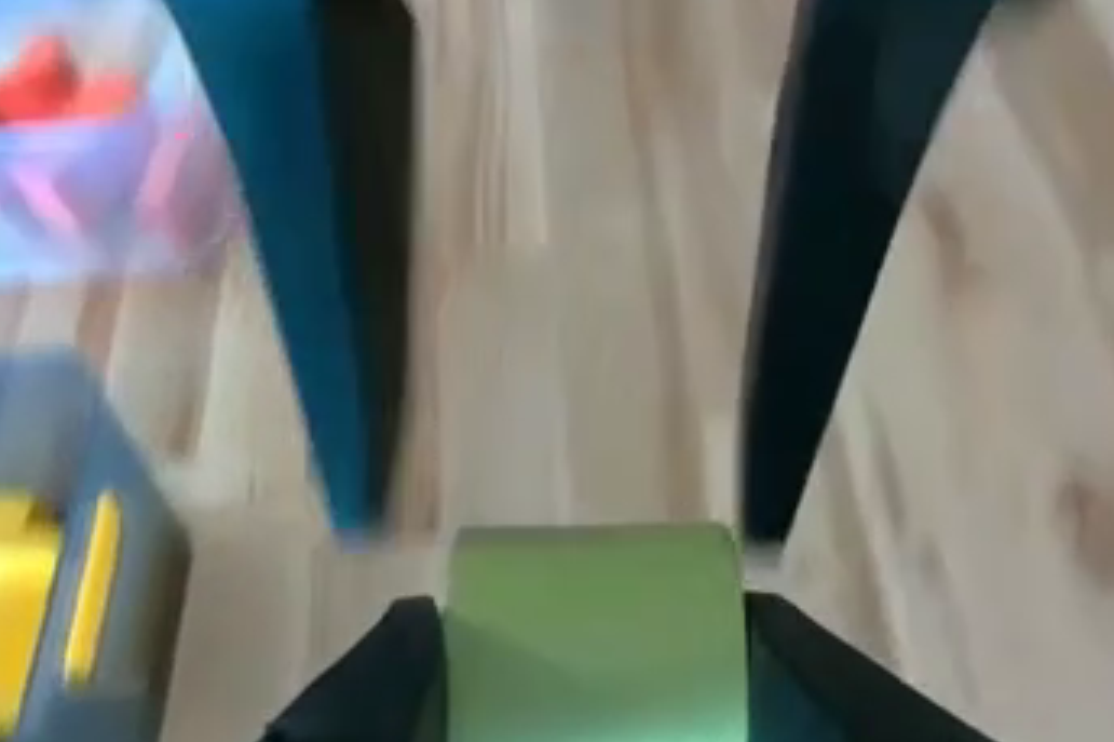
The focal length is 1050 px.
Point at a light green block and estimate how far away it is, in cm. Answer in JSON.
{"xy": [597, 610], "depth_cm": 9.6}
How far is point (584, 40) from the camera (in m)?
0.449
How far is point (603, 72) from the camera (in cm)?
43.6
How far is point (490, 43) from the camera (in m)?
0.459
